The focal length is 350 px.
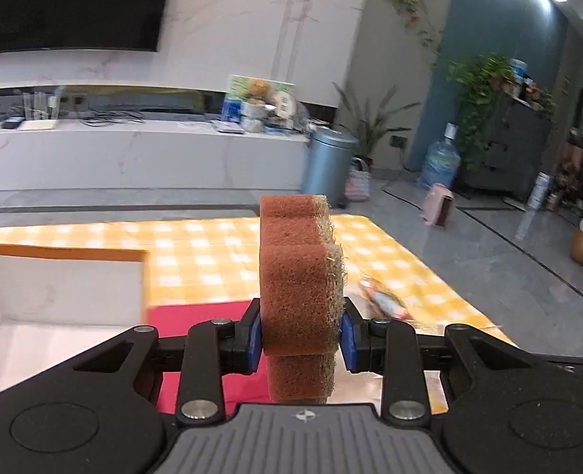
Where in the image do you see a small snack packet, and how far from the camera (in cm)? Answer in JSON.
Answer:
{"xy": [381, 299], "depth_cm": 45.5}

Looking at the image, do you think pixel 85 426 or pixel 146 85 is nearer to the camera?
pixel 85 426

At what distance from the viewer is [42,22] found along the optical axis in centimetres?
115.1

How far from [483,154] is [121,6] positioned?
270.4cm

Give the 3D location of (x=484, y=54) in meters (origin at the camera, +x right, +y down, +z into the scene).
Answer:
(1.619, -1.526, 2.382)

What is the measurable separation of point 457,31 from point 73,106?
2.670 m

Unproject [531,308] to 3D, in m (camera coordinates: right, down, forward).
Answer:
(1.121, 0.352, 1.371)

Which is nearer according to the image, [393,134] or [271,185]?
[271,185]

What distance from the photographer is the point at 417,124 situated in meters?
2.494

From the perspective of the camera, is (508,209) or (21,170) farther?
(508,209)

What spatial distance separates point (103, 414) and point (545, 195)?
13.886 ft

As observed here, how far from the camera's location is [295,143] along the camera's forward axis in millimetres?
1895

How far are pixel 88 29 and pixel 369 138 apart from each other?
1771mm

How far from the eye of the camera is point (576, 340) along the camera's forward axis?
1188 millimetres

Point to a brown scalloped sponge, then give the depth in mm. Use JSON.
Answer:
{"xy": [299, 266], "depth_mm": 120}

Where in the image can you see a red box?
(202, 315)

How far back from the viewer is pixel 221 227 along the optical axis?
2.213ft

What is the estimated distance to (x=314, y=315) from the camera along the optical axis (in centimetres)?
12.2

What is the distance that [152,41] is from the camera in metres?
1.457

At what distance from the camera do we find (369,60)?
6.834 ft
